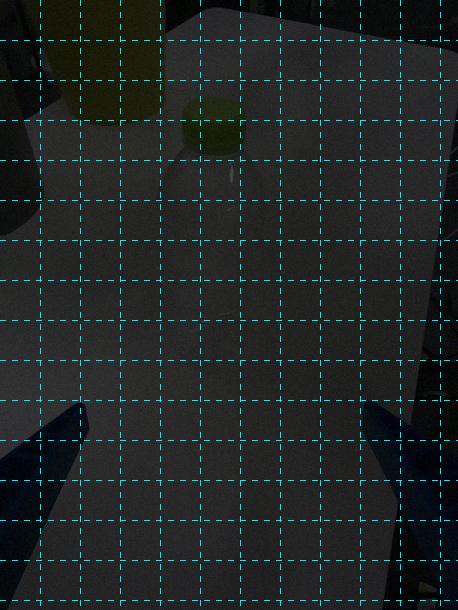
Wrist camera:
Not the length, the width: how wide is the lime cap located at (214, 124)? 31 mm
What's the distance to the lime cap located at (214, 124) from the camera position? 171 mm
